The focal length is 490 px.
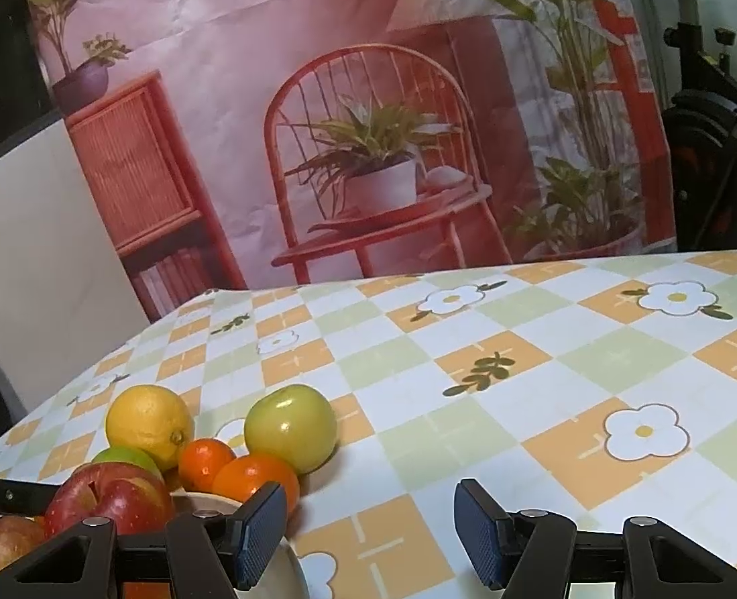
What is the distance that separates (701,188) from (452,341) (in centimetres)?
111.1

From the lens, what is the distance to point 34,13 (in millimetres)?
719

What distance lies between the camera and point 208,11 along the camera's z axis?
809 millimetres

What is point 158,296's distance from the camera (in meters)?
0.931

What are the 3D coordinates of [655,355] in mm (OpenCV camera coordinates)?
(158, 26, 242)

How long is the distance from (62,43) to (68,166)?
16.53 inches

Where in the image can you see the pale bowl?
[273,582]

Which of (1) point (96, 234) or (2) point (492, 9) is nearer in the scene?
(2) point (492, 9)

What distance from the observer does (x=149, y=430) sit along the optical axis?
0.268 metres

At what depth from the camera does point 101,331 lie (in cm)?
121.9

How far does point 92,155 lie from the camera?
0.832 meters

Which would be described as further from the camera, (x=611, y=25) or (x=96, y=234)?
(x=96, y=234)

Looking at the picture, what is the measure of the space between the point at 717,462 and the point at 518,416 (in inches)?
4.04

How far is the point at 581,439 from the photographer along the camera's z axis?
0.204 m

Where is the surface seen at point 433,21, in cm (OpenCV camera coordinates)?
(12.8, -56.7, 89.6)

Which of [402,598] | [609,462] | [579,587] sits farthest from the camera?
[609,462]

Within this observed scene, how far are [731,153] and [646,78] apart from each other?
26.9 centimetres

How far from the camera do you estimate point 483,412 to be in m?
0.250
